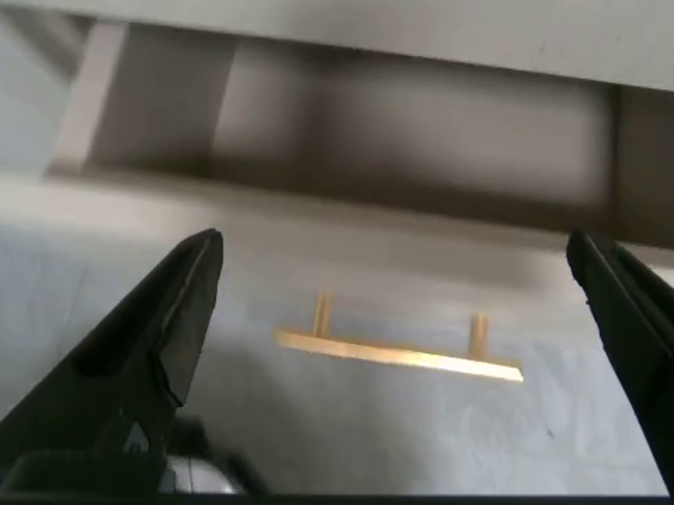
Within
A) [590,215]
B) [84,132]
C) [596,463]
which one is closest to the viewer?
[84,132]

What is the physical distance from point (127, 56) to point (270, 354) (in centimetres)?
50.5

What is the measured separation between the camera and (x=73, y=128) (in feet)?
0.86

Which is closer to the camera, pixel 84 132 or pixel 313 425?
pixel 84 132

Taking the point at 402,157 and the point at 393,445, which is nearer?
the point at 402,157

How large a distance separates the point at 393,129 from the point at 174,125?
0.17 meters

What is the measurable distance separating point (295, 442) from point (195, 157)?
47.5 cm

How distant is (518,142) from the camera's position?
1.209 ft

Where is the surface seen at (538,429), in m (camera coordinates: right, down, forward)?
(0.296, 0.261, 0.653)

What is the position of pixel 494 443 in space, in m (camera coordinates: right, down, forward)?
(0.231, 0.280, 0.653)

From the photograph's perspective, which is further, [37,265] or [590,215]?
[37,265]

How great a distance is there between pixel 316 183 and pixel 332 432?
0.43 m

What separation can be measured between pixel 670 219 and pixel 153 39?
0.35 metres

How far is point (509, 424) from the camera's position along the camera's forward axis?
0.66m

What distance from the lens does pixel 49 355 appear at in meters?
0.72

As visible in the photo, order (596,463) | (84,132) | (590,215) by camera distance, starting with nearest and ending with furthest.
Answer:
(84,132), (590,215), (596,463)

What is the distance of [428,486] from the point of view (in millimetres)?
653

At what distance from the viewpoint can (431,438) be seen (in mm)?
661

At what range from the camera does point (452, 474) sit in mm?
647

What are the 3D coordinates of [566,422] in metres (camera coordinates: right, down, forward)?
(0.337, 0.251, 0.650)

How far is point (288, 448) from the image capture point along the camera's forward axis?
0.68m

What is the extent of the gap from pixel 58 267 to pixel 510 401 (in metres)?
0.72

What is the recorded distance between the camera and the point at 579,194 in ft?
1.18
